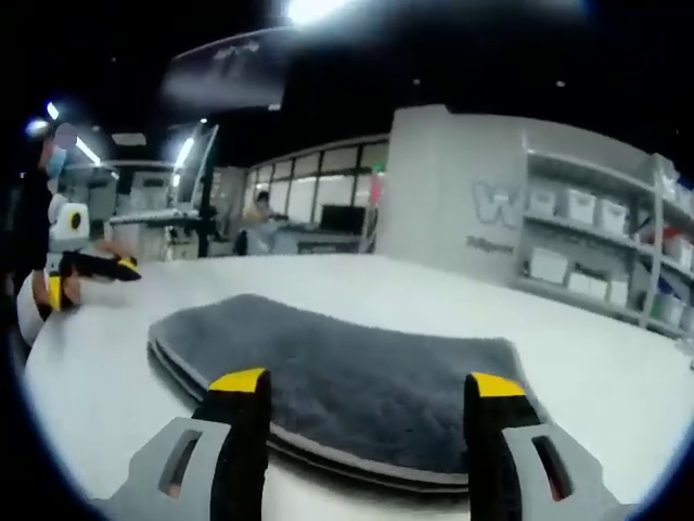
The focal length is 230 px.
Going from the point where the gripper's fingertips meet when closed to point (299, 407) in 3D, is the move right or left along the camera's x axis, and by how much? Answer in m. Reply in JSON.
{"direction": "left", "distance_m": 0.052}

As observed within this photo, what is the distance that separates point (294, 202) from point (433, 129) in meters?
3.41

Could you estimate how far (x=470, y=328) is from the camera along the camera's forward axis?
0.35 m

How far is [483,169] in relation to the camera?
7.328ft

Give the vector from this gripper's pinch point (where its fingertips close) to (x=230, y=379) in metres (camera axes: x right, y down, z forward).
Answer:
(-0.075, -0.002, -0.038)

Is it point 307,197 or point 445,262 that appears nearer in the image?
point 445,262

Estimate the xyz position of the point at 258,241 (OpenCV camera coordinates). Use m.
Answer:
(-1.178, -0.327, 2.414)

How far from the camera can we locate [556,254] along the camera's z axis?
1546mm

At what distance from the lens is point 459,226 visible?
248.0cm

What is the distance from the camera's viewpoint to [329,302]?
0.39m

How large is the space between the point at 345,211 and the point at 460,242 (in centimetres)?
205.1

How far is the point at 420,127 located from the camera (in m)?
2.48

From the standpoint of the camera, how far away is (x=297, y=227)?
249.3 centimetres

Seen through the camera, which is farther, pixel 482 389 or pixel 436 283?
pixel 436 283

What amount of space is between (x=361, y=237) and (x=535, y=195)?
2.08 m

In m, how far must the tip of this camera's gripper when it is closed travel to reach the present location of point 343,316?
0.22

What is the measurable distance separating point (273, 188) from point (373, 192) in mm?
3588

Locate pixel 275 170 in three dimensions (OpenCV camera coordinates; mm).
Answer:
(-2168, -2494, 5104)

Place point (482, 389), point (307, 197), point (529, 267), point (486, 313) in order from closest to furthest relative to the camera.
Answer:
point (482, 389) → point (486, 313) → point (529, 267) → point (307, 197)

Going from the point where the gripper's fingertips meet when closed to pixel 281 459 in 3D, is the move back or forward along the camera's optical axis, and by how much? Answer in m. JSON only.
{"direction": "back", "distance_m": 0.031}

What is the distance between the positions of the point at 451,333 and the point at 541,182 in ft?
8.32

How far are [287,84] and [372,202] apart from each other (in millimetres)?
2352

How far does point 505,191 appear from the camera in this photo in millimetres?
2112

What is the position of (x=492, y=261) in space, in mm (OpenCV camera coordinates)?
(1472, -103, 2298)

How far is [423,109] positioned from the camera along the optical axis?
2402 mm

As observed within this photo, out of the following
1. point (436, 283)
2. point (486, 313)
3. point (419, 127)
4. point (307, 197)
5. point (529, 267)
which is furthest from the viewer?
point (307, 197)

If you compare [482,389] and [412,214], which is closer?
[482,389]
